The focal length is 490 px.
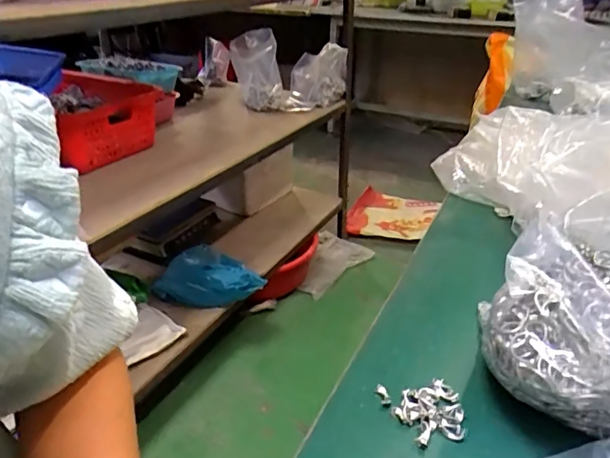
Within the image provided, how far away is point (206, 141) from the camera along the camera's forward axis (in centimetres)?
142.8

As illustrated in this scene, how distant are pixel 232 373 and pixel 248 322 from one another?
209mm

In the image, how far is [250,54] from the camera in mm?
1745

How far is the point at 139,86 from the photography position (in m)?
1.259

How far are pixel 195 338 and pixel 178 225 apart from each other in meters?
0.449

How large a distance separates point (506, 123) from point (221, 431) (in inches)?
39.23

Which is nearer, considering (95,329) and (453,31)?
(95,329)

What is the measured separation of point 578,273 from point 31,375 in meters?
0.373

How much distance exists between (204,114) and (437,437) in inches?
56.32

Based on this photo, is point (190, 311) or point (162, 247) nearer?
point (190, 311)

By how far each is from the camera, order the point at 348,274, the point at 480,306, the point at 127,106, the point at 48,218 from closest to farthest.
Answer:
the point at 48,218 → the point at 480,306 → the point at 127,106 → the point at 348,274

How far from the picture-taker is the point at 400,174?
8.344ft

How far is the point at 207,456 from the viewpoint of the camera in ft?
3.918

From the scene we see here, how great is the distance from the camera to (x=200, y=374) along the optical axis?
1.350 m

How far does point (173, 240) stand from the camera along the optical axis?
5.001 ft

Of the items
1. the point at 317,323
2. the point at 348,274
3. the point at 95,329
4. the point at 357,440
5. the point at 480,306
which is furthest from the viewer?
the point at 348,274

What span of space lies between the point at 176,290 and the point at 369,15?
1853 mm

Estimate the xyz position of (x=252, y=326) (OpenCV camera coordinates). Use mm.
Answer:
(-164, 305, 1526)

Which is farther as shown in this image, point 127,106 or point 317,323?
point 317,323

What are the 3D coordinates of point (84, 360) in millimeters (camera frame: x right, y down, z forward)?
(-135, 80, 298)

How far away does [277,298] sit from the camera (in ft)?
5.479

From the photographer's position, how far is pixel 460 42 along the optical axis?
6.538ft

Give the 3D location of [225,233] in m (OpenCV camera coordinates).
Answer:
(-0.263, 0.015, 1.611)
